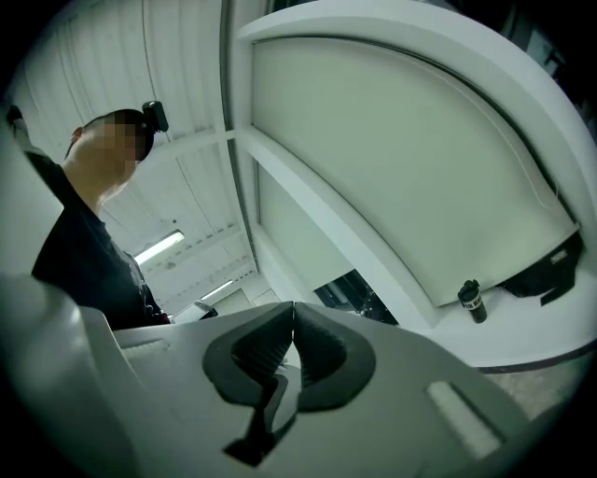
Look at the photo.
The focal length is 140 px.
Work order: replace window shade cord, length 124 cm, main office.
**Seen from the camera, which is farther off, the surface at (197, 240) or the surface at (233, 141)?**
surface at (197, 240)

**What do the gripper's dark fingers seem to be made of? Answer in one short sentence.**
They seem to be made of a flexible black rubber or plastic.

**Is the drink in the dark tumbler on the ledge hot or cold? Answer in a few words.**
Can't tell from the photo.

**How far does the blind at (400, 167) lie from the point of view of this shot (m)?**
0.444

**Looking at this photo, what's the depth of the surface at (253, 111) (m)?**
0.992

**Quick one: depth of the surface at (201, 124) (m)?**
1.003

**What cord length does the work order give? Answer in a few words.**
124 cm

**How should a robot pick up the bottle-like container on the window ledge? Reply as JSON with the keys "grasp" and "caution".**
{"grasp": "close the fingers around the sides of its body", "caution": "keep it upright in case it holds liquid"}

